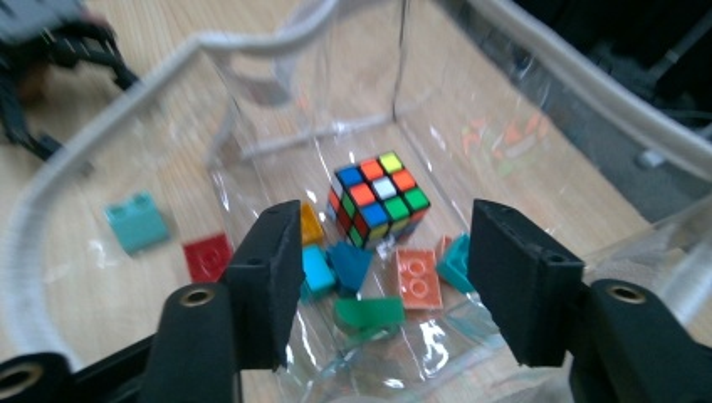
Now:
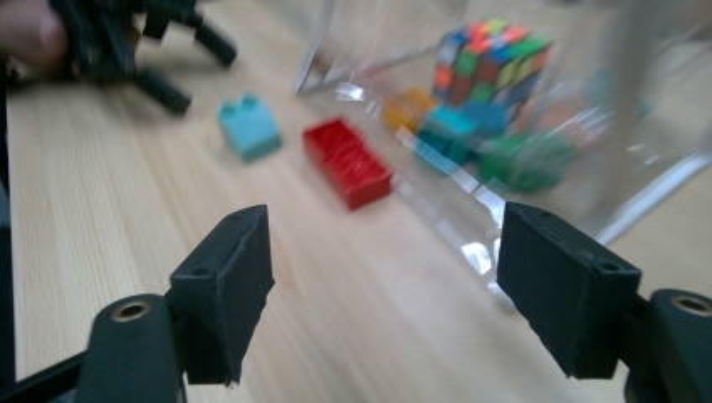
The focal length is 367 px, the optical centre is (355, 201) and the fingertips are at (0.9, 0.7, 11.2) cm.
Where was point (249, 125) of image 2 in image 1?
[136, 224]
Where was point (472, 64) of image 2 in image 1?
[352, 210]
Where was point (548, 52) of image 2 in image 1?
[422, 214]
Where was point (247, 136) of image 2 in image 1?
[133, 234]
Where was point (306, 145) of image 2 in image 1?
[186, 256]
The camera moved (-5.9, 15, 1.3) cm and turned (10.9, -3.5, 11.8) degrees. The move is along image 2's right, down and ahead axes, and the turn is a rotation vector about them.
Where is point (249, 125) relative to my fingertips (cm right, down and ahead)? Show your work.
In image 1: (136, 224)
Lens distortion: small
With the camera's turn undone = (136, 224) rotated by (-10.9, 3.5, -11.8) degrees = (173, 336)
Parallax in y = 336 − 125 = 211 px
Pixels from centre = 336 − 201 = 135 px
Depth = (focal length × move down − pixels from centre × move ahead) / parallax = (367 × 15 − 135 × 1.3) / 211 = (5505 − 175.5) / 211 = 5329.5 / 211 = 25.3 cm
Right of the camera = (x − centre x) × depth / focal length = (249 − 355) × 25.3 / 367 = -7.3 cm
Down from the camera = (y − centre y) × depth / focal length = (125 − 201) × 25.3 / 367 = -5.2 cm
Offset = (right, down, depth) − fingertips = (-7.3, -5.2, 25.3) − (0.9, 0.7, 11.2) = (-8.2, -5.9, 14.1) cm
Between the fingers? no
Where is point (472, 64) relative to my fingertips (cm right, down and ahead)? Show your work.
In image 1: (352, 210)
Lens distortion: small
With the camera's turn undone = (352, 210) rotated by (-10.9, 3.5, -11.8) degrees = (384, 279)
Parallax in y = 279 − 64 = 215 px
Pixels from centre = 279 − 201 = 78 px
Depth = (focal length × move down − pixels from centre × move ahead) / parallax = (367 × 15 − 78 × 1.3) / 215 = (5505 − 101.4) / 215 = 5403.6 / 215 = 25.1 cm
Right of the camera = (x − centre x) × depth / focal length = (472 − 355) × 25.1 / 367 = 8.0 cm
Down from the camera = (y − centre y) × depth / focal length = (64 − 201) × 25.1 / 367 = -9.4 cm
Offset = (right, down, depth) − fingertips = (8.0, -9.4, 25.1) − (0.9, 0.7, 11.2) = (7.1, -10.1, 13.9) cm
Between the fingers? no
